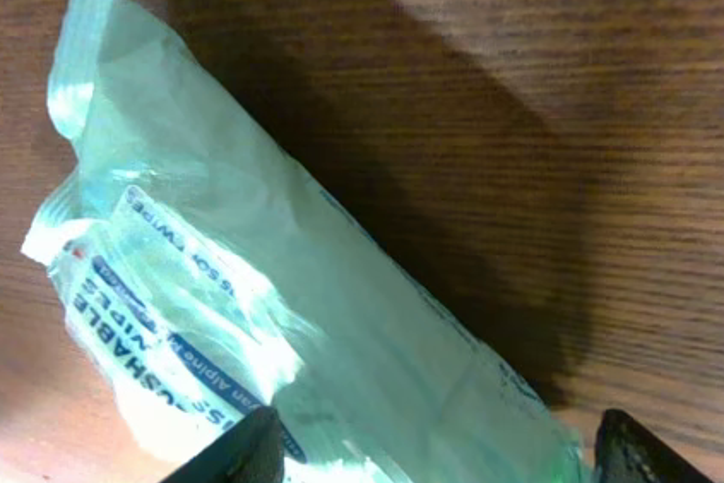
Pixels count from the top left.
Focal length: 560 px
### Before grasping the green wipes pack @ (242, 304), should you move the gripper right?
nope

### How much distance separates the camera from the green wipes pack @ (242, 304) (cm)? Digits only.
8.9

